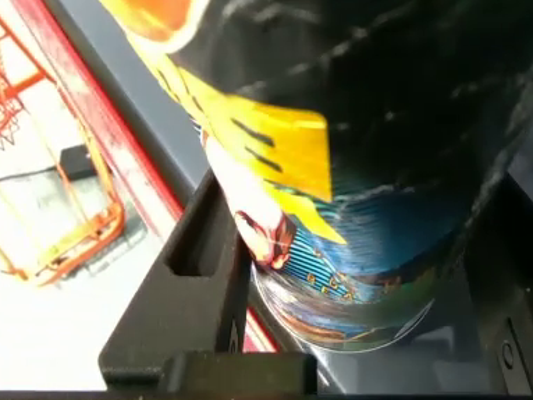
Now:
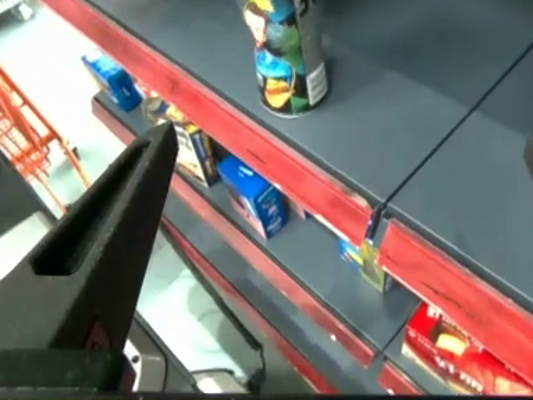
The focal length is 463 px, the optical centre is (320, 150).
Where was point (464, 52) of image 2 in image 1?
out of view
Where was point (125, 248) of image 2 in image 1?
on the gripper
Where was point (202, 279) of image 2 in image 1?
hidden
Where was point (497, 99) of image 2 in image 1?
out of view
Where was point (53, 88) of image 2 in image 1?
hidden
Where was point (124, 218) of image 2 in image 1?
on the gripper
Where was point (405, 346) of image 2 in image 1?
out of view
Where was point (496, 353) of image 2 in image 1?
out of view
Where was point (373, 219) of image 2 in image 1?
out of view
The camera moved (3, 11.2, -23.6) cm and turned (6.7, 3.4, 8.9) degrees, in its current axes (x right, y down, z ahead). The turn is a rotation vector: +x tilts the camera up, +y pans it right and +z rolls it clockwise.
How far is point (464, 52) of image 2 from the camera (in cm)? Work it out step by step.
Match in image 1: out of view, so can't triangulate
Depth by eye ≈ 45.2 cm
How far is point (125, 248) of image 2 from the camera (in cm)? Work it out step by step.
Match in image 1: it moves with the camera, so can't triangulate
Depth by eye ≈ 8.9 cm
